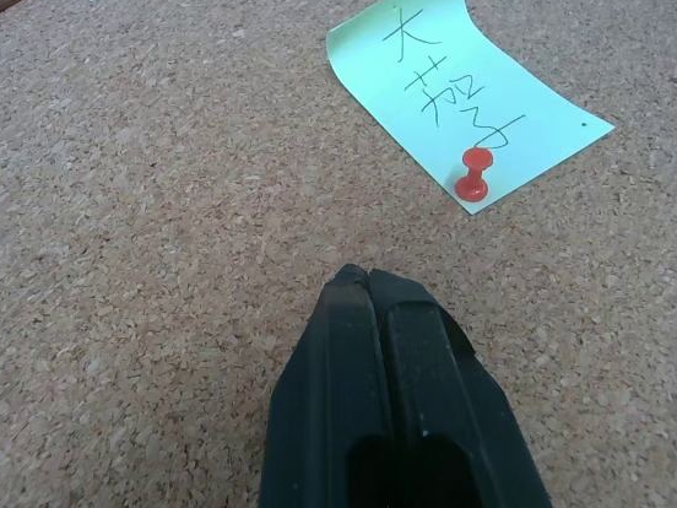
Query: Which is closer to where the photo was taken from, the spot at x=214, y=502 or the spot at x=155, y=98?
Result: The spot at x=214, y=502
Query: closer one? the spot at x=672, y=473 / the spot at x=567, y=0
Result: The spot at x=672, y=473
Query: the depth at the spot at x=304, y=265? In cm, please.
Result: Approximately 11cm
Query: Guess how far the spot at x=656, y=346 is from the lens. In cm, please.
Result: Approximately 10cm
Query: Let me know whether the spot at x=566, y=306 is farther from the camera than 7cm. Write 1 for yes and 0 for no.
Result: 1
